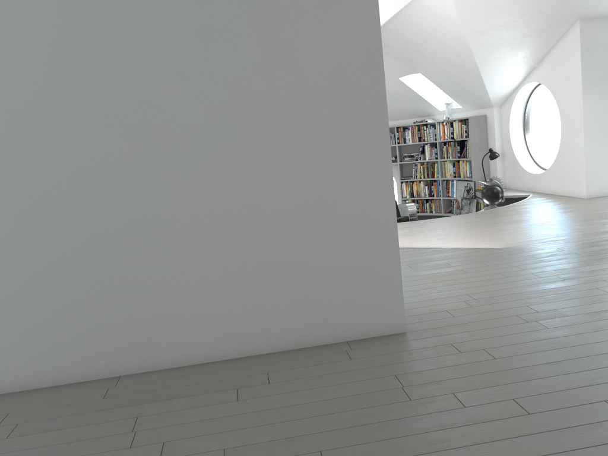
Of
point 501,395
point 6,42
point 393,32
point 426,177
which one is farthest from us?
point 426,177

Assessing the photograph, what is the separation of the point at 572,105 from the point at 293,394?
673 centimetres

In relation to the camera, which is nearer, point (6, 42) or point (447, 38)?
point (6, 42)

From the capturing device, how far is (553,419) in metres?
2.06

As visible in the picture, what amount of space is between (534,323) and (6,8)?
10.9 ft

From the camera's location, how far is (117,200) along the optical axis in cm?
283

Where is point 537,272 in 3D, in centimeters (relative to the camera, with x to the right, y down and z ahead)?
(181, 46, 408)

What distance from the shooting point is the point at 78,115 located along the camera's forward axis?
2754 mm

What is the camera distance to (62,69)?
2719 mm

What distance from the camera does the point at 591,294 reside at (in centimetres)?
345

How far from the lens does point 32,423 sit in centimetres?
248

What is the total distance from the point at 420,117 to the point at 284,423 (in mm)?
9660

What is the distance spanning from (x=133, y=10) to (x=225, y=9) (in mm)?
473

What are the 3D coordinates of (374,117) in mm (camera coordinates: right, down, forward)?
(400, -531, 2963)

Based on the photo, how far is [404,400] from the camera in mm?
2330

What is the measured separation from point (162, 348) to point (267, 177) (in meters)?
1.12

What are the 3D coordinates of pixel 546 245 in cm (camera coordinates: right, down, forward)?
(226, 31, 491)

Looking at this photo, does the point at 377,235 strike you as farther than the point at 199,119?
Yes

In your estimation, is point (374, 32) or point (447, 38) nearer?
point (374, 32)

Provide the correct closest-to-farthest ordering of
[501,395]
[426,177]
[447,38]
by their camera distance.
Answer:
[501,395]
[447,38]
[426,177]

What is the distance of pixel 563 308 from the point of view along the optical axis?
3.25 metres

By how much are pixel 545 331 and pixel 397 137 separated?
8.50 metres

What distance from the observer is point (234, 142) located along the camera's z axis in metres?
2.88
